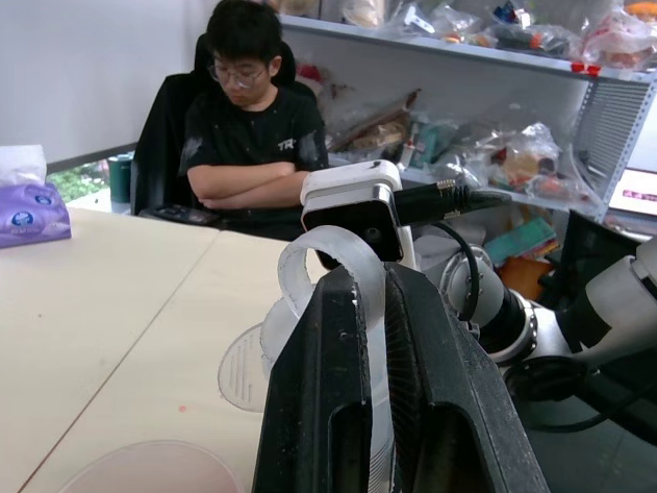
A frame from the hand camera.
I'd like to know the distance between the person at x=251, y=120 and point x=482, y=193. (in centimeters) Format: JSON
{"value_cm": 105.1}
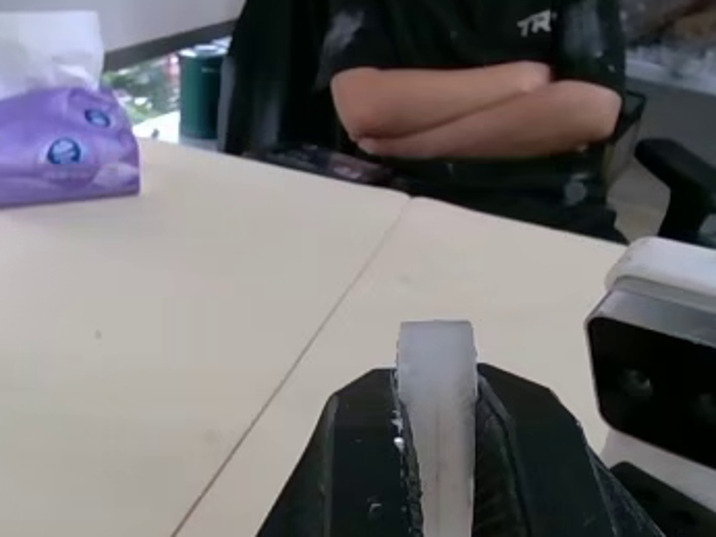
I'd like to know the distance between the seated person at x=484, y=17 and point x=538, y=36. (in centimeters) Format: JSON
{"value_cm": 7.8}
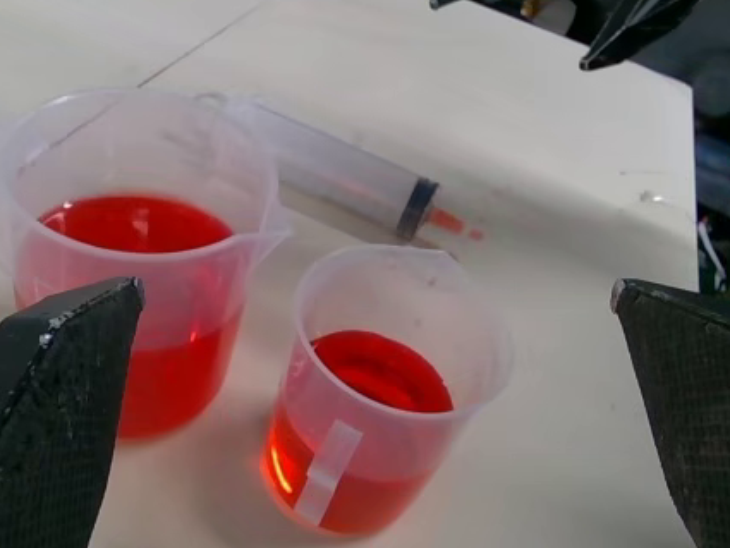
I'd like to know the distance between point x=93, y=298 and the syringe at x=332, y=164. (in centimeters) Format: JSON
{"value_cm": 33.7}
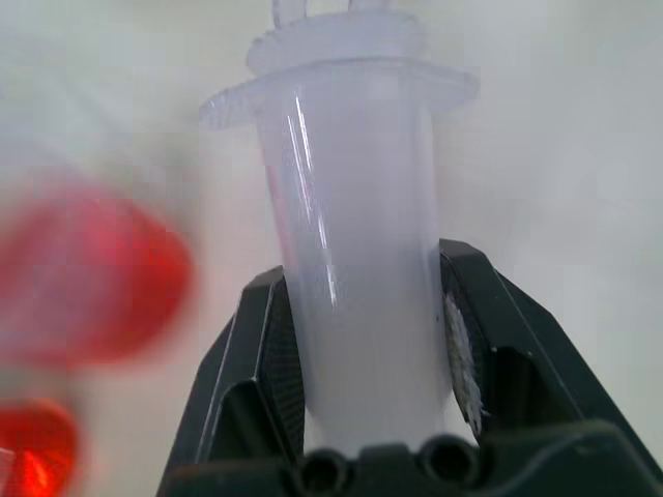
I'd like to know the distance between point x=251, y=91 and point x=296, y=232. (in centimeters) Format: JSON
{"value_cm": 2.8}
